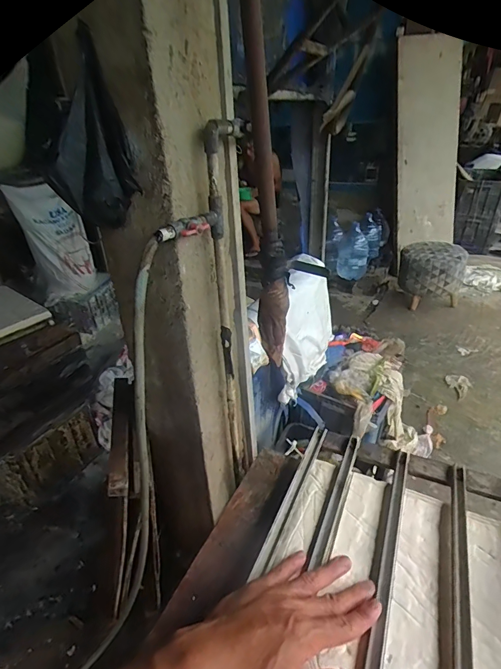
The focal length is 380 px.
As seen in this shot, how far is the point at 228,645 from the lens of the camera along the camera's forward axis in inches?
11.76

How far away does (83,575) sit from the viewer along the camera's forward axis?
1415mm

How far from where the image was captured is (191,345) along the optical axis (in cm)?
90.1

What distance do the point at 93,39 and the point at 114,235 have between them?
32.3 cm

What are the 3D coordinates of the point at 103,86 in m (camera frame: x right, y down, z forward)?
(-0.251, -0.423, 0.646)

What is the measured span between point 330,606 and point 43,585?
1.50m

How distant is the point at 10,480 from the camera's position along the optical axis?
1.68 meters

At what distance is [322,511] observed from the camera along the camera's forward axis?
452mm

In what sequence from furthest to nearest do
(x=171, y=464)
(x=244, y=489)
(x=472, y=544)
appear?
(x=171, y=464) → (x=244, y=489) → (x=472, y=544)

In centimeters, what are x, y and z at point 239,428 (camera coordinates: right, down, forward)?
(-3.5, 30.5, 123.5)

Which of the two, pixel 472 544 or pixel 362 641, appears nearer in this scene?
pixel 362 641

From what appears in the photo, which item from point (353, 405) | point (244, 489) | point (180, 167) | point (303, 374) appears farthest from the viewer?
point (353, 405)

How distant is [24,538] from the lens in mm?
1608

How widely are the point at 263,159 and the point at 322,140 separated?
1091 millimetres

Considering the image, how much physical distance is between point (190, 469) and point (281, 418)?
704 mm

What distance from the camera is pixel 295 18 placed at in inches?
43.49

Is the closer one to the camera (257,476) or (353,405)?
(257,476)

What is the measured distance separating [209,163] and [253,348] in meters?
0.69

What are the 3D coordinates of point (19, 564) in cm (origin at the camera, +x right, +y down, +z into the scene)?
(-90.8, 90.4, 148.8)

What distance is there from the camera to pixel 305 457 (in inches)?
20.72

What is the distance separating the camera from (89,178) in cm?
66.0

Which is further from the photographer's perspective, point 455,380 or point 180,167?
point 455,380

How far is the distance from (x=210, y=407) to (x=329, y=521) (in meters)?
0.65
